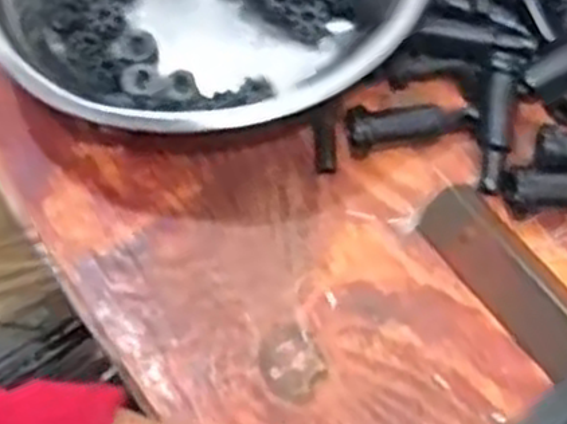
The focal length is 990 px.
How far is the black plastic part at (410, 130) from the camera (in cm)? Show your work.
Edge pixels: (346, 140), (471, 110)
Real span ≈ 6.3 cm
Apparent span = √((471 - 346)² + (140 - 110)²) = 129 px
Depth = focal length × real span / apparent span = 990 × 6.3 / 129 = 48.3 cm
